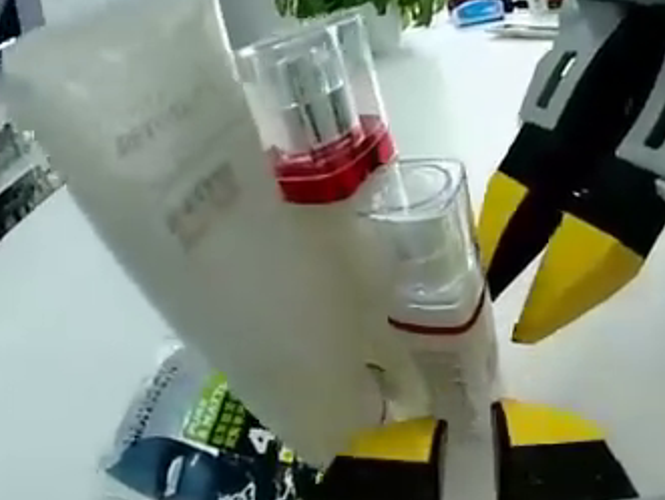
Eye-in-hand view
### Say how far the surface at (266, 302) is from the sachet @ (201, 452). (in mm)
151 millimetres

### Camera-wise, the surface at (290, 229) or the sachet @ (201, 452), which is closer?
the surface at (290, 229)

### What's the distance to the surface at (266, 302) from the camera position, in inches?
4.1 inches

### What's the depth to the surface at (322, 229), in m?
0.121 metres

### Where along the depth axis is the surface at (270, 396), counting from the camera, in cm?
11.2 centimetres

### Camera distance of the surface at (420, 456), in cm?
8.6 centimetres

